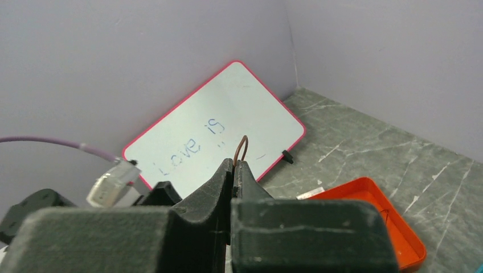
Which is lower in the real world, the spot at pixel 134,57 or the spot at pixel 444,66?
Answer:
The spot at pixel 444,66.
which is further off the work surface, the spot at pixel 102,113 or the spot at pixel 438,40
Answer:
The spot at pixel 102,113.
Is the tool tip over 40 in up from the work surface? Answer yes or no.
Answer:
No.
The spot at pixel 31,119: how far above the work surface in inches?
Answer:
14.5 in.
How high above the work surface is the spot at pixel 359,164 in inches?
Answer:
0.0 in.
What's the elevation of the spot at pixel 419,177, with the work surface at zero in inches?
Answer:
0.0 in.
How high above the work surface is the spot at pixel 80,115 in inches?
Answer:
12.7 in.
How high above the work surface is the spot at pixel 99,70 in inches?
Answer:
15.2 in.
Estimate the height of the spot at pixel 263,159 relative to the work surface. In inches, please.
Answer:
2.1 in.
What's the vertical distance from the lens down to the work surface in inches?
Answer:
22.0 in.
